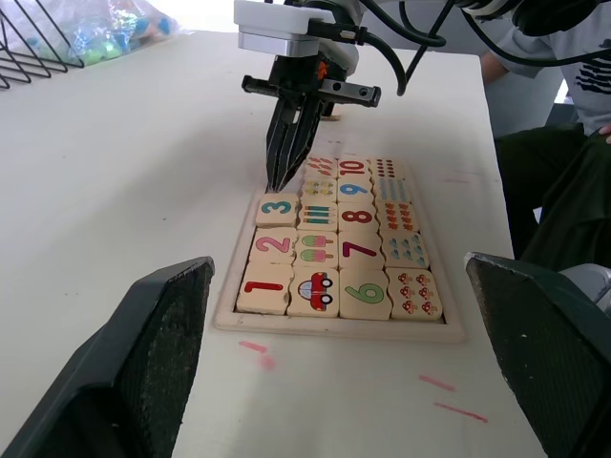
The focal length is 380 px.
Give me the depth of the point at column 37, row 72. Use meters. About 0.544 meters.
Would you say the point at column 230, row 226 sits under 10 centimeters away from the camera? Nope.
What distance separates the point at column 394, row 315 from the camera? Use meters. About 0.204 meters.
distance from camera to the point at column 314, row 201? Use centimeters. About 28.7 centimeters.
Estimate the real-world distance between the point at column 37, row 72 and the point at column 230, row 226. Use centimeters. About 48.7 centimeters.
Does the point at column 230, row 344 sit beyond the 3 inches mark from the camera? Yep.
